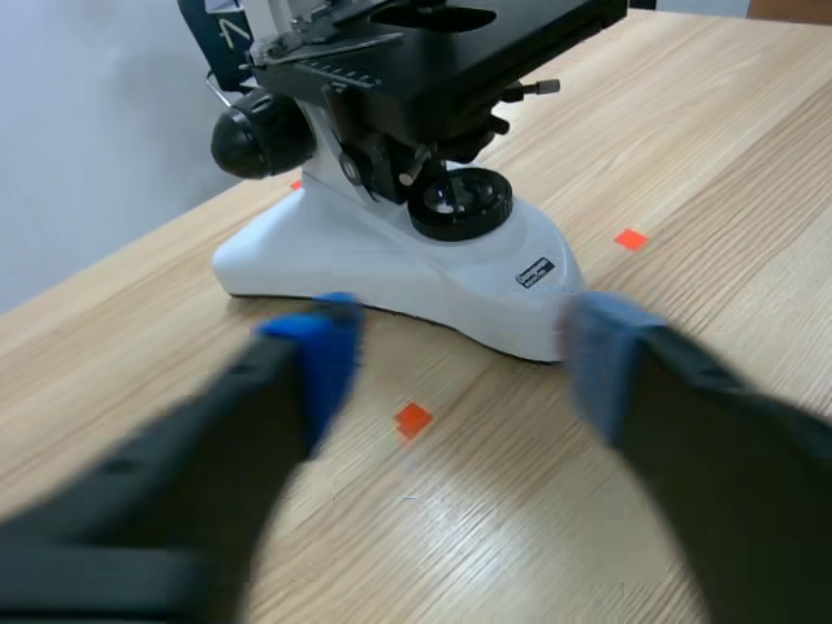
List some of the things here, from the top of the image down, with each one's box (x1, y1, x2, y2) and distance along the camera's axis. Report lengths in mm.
1. white microscope: [212, 0, 627, 363], 209 mm
2. orange square sticker: [615, 229, 647, 251], 383 mm
3. orange square sticker: [395, 403, 432, 439], 311 mm

